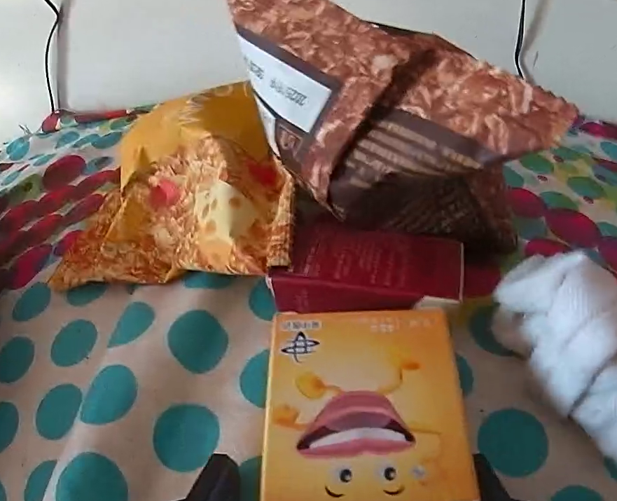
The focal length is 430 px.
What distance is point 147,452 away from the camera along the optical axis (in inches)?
4.73

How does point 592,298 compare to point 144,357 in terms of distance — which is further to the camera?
point 144,357

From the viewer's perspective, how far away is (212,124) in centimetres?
16.6

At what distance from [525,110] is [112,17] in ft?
1.10

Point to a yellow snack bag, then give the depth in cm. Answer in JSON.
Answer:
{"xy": [186, 197], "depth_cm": 17.7}

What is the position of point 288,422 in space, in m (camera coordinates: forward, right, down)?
(0.097, -0.005, 0.041)

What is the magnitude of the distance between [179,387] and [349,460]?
0.07 m

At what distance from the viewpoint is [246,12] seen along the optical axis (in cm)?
12.1

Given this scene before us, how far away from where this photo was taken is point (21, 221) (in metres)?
0.24

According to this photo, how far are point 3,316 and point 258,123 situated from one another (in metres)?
0.16

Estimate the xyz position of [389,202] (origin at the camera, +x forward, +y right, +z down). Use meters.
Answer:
(0.131, 0.025, -0.015)

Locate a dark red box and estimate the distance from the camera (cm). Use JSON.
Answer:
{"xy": [368, 272], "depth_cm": 13.4}

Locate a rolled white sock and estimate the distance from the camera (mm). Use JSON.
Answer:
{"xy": [577, 352], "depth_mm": 94}

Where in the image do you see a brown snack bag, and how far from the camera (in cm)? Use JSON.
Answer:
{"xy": [389, 93], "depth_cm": 10.8}

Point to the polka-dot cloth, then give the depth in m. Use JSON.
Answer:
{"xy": [129, 393], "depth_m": 0.129}

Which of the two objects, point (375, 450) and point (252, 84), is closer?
point (375, 450)

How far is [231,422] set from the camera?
0.13 metres

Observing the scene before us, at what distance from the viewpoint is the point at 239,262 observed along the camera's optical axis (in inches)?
5.59

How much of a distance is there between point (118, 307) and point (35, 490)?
0.09m

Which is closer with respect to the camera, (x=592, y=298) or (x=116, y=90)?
(x=592, y=298)

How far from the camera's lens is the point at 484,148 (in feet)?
0.31

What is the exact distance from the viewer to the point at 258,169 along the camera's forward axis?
0.16 metres
